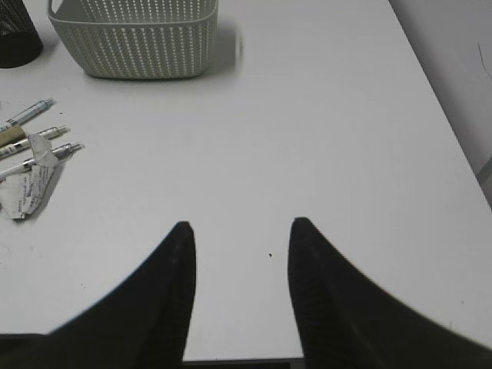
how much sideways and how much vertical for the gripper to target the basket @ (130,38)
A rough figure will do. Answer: It needs 13 cm left and 3 cm up.
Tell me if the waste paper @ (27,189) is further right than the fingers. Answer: Nope.
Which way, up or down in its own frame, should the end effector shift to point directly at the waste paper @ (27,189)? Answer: Move down.
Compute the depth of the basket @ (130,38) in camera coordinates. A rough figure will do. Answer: Estimated at 45 cm.
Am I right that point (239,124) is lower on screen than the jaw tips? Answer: Nope.
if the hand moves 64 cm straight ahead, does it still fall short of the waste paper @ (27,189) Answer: Nope.
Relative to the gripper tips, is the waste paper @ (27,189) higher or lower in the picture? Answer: The waste paper @ (27,189) is higher in the picture.
